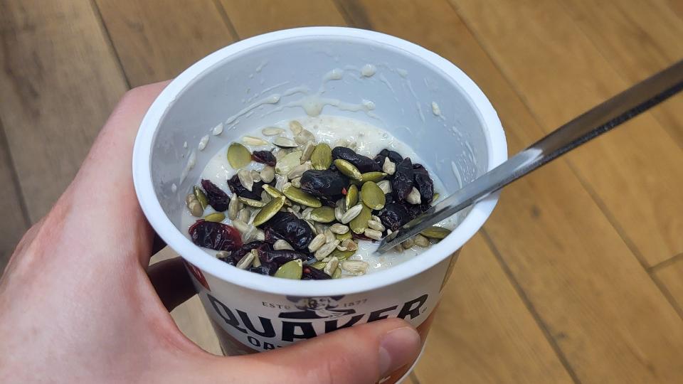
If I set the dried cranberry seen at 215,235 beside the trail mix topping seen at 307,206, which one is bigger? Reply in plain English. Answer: The trail mix topping is the bigger object.
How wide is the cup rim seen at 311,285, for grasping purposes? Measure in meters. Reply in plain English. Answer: About 0.090 m, judging by the image.
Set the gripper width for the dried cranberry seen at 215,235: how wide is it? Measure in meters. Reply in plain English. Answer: My estimate is 0.007 m.
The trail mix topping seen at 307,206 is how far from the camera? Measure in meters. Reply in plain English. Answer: It's roughly 0.252 m from the lens.
